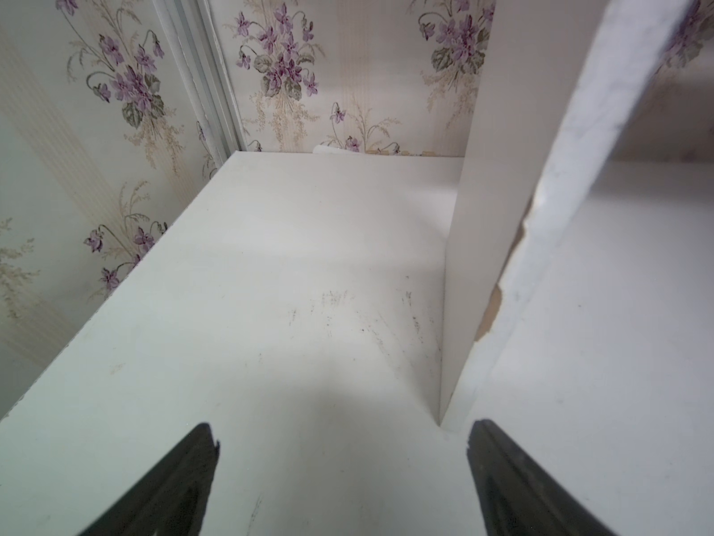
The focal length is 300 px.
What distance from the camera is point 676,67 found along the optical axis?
332mm

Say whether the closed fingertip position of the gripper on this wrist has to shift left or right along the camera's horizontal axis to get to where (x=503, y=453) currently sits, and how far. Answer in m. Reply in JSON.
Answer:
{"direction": "right", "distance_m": 0.041}

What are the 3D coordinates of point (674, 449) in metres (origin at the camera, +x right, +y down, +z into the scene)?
(0.167, 0.089, 0.166)

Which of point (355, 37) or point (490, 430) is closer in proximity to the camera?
point (490, 430)

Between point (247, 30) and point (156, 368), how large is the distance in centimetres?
38.7

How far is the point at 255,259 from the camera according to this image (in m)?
0.28

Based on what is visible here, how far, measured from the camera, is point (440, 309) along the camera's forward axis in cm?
23.0

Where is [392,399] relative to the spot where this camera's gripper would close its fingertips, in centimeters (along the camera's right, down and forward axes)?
(2.5, 2.7, 9.2)

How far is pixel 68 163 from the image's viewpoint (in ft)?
0.85

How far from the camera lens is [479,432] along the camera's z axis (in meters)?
0.09

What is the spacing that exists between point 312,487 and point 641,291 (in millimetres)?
266

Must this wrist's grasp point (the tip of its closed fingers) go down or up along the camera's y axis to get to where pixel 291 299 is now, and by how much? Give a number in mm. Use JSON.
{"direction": "up", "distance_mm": 25}

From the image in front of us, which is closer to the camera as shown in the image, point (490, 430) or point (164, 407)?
point (490, 430)

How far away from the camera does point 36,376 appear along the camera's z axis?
24.6 centimetres

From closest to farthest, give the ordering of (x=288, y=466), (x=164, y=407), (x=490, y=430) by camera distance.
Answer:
(x=490, y=430)
(x=288, y=466)
(x=164, y=407)

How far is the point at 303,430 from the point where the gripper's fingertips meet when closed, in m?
0.10

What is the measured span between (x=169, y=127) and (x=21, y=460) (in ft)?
1.09

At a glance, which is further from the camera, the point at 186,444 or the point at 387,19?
the point at 387,19

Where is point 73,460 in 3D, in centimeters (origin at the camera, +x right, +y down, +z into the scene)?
(-16.8, 10.7, 17.2)

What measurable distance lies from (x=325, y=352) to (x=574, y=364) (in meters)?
0.16

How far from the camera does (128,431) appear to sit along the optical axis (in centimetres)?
18.2

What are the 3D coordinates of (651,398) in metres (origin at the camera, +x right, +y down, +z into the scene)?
(0.172, 0.071, 0.183)

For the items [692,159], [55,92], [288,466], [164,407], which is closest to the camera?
[288,466]

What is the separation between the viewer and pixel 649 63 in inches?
1.98

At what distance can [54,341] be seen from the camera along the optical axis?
25.8 centimetres

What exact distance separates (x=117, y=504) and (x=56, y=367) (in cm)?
22.9

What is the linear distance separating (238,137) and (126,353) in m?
0.34
